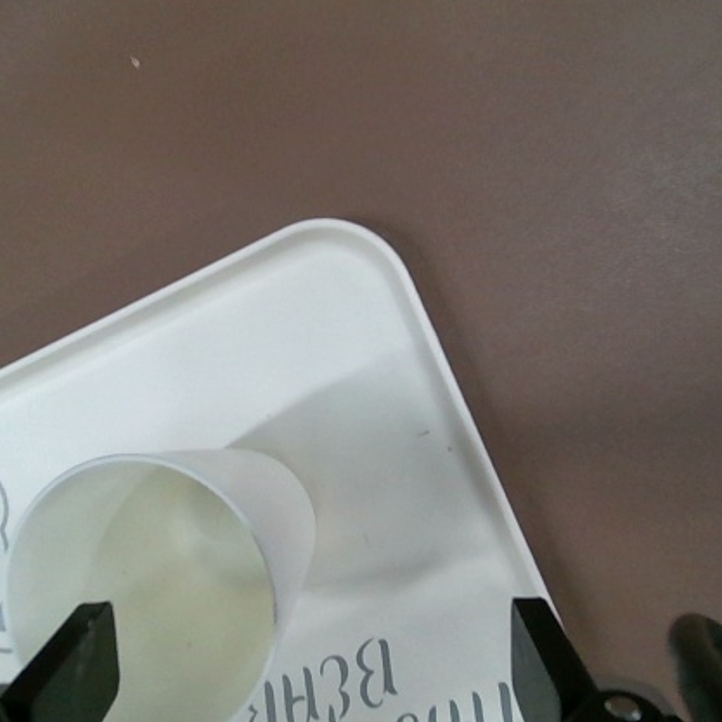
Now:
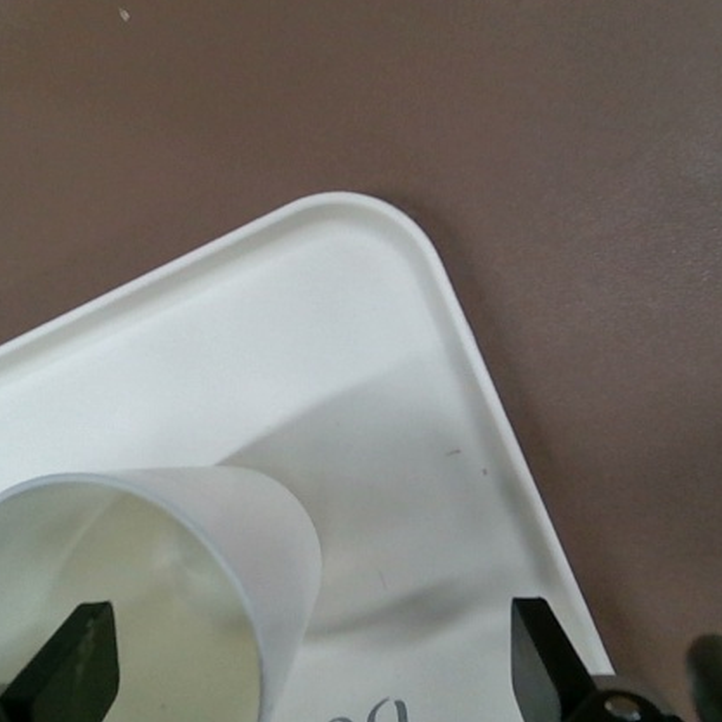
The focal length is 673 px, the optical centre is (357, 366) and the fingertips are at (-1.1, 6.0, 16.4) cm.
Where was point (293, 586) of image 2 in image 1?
[293, 541]
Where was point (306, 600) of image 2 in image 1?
[303, 558]
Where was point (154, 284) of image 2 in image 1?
[166, 298]
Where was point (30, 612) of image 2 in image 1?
[79, 576]
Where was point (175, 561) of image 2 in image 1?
[192, 529]
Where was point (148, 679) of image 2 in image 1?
[174, 624]
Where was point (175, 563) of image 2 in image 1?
[192, 531]
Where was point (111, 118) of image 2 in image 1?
[126, 153]
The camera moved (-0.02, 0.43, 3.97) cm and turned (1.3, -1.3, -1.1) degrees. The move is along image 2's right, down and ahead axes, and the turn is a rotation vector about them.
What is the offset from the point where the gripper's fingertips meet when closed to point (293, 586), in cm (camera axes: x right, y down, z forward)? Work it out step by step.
In image 1: (293, 541)
Lens distortion: small
Without the rotation = (293, 541) rotated by (-1.3, 1.3, 1.1) degrees = (305, 556)
Parallax in y = 556 - 586 = -30 px
Pixels from centre = 556 - 366 = 190 px
Depth = (focal length · move down - pixels from centre · move ahead) / parallax = (673 · 0.43 - 190 · 3.97) / (-30) = (289.39 - 754.3) / (-30) = -464.91 / (-30) = 15.5 cm
Right of the camera = (x - centre x) · depth / focal length = (293 - 357) · 15.5 / 673 = -1.5 cm
Down from the camera = (y - centre y) · depth / focal length = (586 - 366) · 15.5 / 673 = 5.1 cm
From the fingertips = (right, down, depth) - fingertips = (-1.5, 5.1, 15.5) - (-1.1, 6.0, 16.4) = (-0.4, -0.9, -0.9) cm
Would the fingertips close on that exact spot? yes
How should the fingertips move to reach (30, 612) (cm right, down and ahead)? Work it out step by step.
In image 1: (79, 576)
Lens distortion: small
Without the rotation = (79, 576) rotated by (-1.3, 1.3, 1.1) degrees = (91, 586)
Parallax in x = 91 - 30 = 61 px
Pixels from centre = 91 - 357 = -266 px
Depth = (focal length · move right - pixels from centre · move ahead) / parallax = (673 · (-0.02) - (-266) · 3.97) / 61 = (-13.46 - (-1056.02)) / 61 = 1042.56 / 61 = 17.1 cm
Right of the camera ≈ -8.5 cm
Down from the camera ≈ 6.4 cm
From the fingertips = (right, down, depth) - fingertips = (-8.5, 6.4, 17.1) - (-1.1, 6.0, 16.4) = (-7.4, 0.4, 0.7) cm
Would the fingertips close on that exact spot? no
